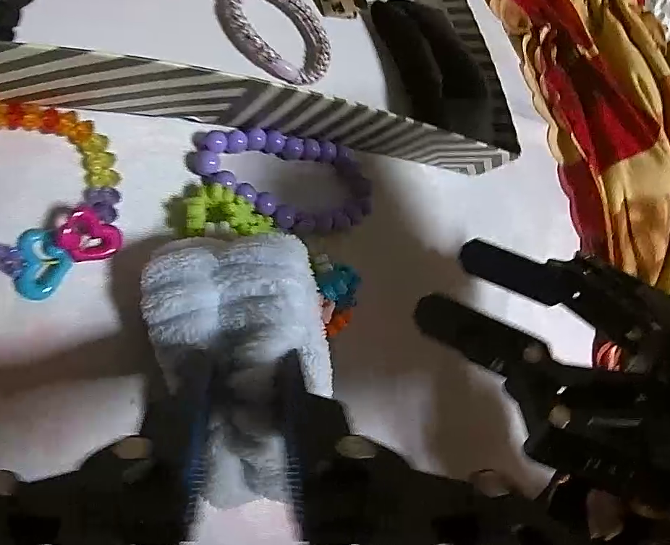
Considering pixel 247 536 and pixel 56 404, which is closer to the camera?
pixel 56 404

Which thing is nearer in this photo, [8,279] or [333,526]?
[333,526]

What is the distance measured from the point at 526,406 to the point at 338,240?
4.08 inches

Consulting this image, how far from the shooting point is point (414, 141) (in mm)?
205

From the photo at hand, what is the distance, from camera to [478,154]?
0.753 feet

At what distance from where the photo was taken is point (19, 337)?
107mm

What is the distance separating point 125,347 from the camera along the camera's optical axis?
0.13 meters

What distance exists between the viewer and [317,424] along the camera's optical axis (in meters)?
0.09

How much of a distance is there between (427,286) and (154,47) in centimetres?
17.0

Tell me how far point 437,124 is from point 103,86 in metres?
0.17

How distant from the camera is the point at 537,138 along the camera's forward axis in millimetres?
372

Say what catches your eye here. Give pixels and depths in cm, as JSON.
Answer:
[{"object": "fluffy scrunchie", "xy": [236, 299], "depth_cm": 11.8}, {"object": "tray", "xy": [73, 89], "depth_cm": 11.5}]

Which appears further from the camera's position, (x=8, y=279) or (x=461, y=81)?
(x=461, y=81)

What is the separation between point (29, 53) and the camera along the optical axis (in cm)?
9.1

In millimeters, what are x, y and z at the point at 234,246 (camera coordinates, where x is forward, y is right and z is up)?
(124, -28, 7)

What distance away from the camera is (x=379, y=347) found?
197mm

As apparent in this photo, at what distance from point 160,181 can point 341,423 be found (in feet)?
0.34

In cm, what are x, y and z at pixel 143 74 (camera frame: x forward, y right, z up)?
(11.7, -5.7, 6.1)
